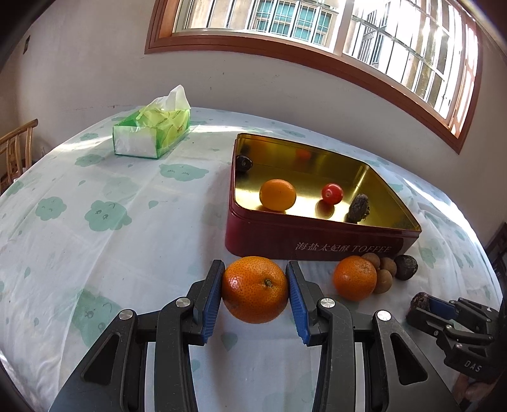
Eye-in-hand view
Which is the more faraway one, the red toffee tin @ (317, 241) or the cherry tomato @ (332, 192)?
the cherry tomato
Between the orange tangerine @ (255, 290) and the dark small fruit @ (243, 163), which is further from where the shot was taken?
the dark small fruit
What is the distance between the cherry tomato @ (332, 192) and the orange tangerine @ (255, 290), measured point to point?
193 mm
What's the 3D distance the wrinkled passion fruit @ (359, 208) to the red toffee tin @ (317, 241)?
104 mm
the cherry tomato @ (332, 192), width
30 mm
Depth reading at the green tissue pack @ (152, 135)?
240 mm
